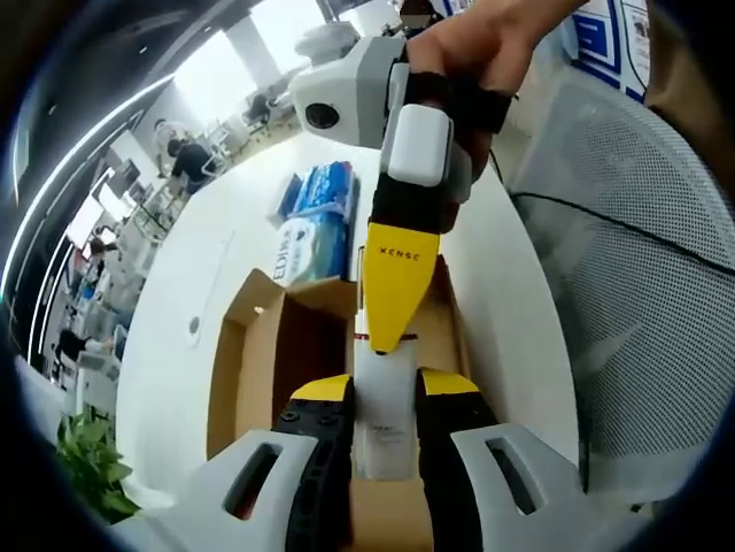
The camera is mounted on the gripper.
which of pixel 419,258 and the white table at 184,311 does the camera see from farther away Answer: The more distant is the white table at 184,311.
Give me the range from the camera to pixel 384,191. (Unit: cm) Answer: Close to 8.6 cm.
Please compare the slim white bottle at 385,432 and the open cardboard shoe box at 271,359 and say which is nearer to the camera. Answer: The slim white bottle is closer.
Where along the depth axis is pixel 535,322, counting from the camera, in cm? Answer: I'd say 21.5 cm.
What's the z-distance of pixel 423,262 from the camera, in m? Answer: Approximately 0.087 m.
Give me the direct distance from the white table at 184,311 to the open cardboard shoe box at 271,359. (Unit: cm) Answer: It's about 41.9 cm.
